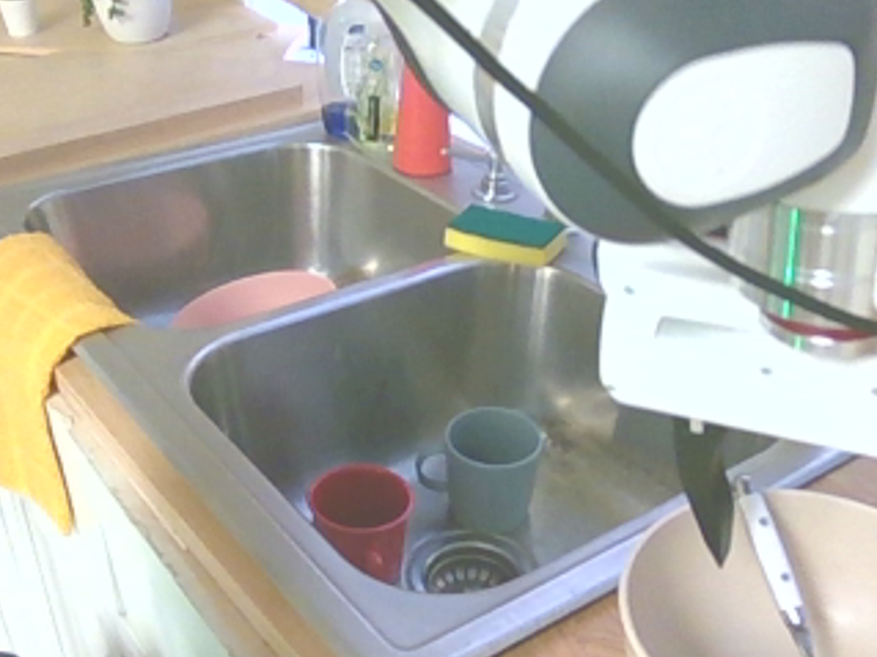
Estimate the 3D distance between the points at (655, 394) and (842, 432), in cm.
8.2
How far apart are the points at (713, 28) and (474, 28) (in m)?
0.086
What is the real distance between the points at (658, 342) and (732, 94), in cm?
17.4
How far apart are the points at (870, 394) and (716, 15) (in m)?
0.194
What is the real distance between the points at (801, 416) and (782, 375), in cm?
2.1
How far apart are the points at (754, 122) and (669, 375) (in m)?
0.177
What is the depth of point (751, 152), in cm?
31.9
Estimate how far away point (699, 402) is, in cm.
47.8
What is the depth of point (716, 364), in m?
0.462
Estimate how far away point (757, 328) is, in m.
0.443
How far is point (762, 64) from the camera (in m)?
0.303
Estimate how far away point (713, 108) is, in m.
0.308
